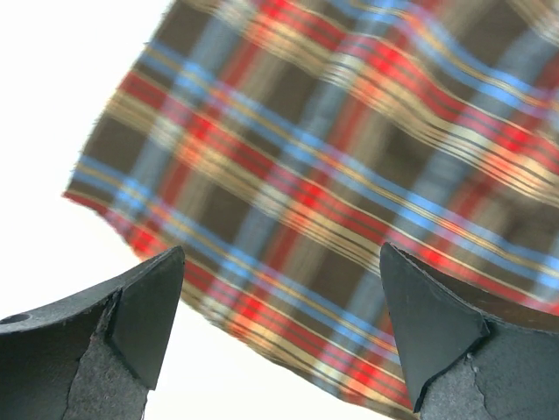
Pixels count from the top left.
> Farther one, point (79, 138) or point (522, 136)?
Point (79, 138) lies farther out.
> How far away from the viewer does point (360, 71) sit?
Somewhere near 27.6 centimeters.
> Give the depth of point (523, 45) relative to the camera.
Somewhere near 26.5 centimeters.
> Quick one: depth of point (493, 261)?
I'd say 27.3 centimeters.
